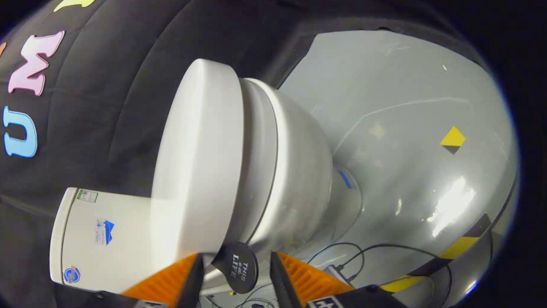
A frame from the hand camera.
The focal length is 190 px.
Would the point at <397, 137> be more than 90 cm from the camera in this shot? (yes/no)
No.
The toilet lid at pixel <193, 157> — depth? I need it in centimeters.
About 12.6 cm.
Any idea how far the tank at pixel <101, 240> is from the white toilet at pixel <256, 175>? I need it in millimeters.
My estimate is 455 mm.
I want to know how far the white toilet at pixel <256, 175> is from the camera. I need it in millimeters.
Approximately 150 mm.
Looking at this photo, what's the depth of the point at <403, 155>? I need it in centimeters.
40.1 cm or so.
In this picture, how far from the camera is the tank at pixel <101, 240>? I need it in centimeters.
About 27.8 cm from the camera.
